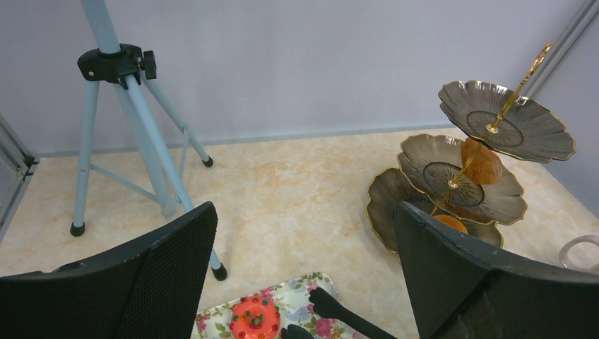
### Find the distance between the stand at (504,119) and the camera. Use centimetres. Number only.
43.2

### closest to cam between the surface at (244,244) and the surface at (495,320)?
surface at (495,320)

### From the camera, how far is the surface at (378,140)? Use centimetres. Number only.
74.3

### Camera distance of the surface at (335,126)? Use centimetres. Number only.
75.5

### Where along the depth axis is the surface at (447,90), counting from the camera? Use centimetres. Number only.
43.1

### Where along the depth axis is the surface at (73,39), counting from the camera? Use centimetres. Number only.
48.9

### What's the range from the camera to the surface at (34,186)? Use centimetres. Number only.
55.0

